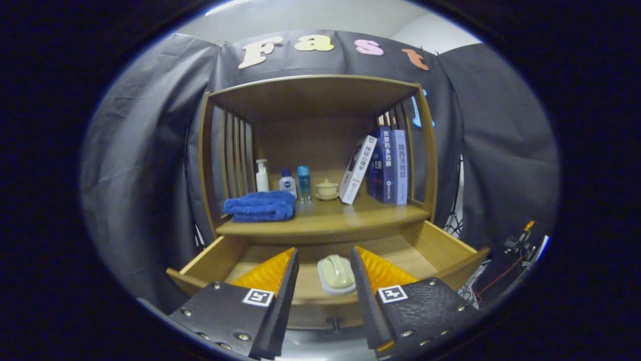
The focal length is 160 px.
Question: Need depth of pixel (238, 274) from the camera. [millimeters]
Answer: 316 millimeters

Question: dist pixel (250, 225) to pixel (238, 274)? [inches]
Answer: 6.2 inches

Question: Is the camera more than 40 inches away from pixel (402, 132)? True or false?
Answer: false

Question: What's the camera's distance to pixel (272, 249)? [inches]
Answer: 17.9 inches

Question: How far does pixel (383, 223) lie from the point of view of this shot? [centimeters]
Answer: 34.7 centimeters

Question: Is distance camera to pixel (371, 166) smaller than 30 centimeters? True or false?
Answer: false

